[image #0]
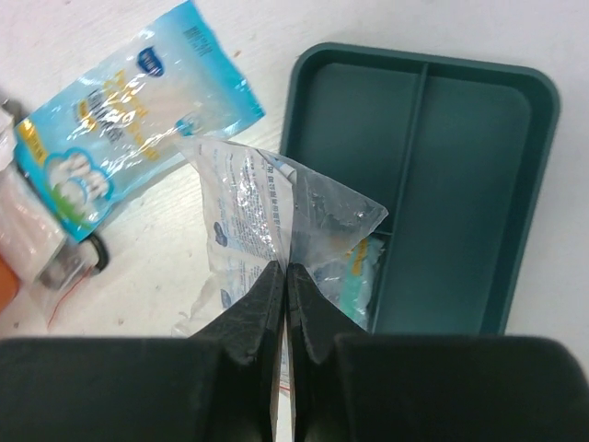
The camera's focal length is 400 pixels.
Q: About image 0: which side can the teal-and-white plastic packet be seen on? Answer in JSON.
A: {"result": "left"}
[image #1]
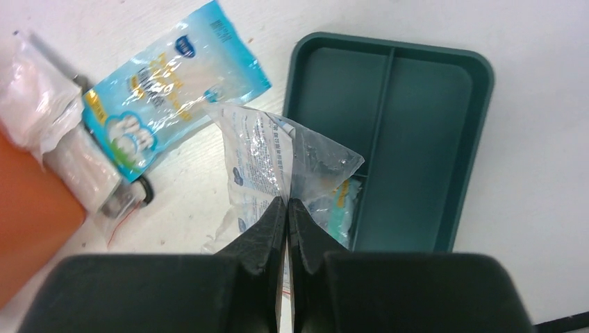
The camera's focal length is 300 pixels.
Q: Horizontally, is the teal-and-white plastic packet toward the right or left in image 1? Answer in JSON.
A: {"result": "left"}
